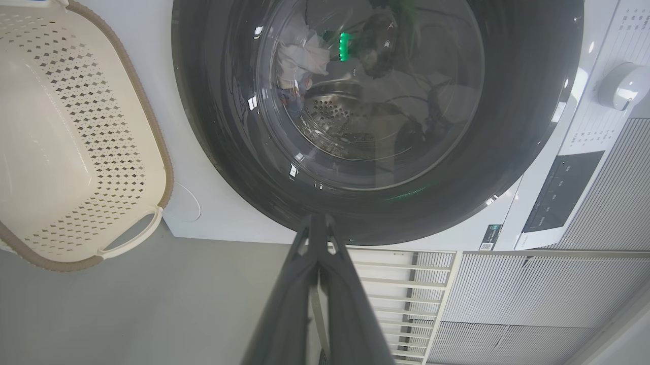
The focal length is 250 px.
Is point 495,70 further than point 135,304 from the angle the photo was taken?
No

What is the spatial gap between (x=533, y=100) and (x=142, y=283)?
2.278 ft

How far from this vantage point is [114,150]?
389 mm

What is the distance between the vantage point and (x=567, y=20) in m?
0.218

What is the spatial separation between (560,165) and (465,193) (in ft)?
0.478

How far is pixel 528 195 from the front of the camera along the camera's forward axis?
37.4cm

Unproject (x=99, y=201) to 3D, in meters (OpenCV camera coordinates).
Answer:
(-0.357, 0.037, 0.380)

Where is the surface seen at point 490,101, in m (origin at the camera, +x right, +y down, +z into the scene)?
(0.195, -0.090, 0.290)

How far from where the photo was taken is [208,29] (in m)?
0.279

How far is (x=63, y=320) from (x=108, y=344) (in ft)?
0.337

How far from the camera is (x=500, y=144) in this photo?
30.2cm

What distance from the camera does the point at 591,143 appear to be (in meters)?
0.328

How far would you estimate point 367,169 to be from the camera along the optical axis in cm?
38.5

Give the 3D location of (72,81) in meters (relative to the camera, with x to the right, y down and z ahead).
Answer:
(-0.365, -0.138, 0.339)

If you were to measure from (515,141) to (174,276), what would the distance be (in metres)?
0.692

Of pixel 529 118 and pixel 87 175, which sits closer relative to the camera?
pixel 529 118

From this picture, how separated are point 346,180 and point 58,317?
0.469 m

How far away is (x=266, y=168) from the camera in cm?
37.3

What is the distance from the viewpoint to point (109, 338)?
41.2 centimetres

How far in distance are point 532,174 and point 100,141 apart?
26.02 inches

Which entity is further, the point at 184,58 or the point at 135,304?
the point at 135,304
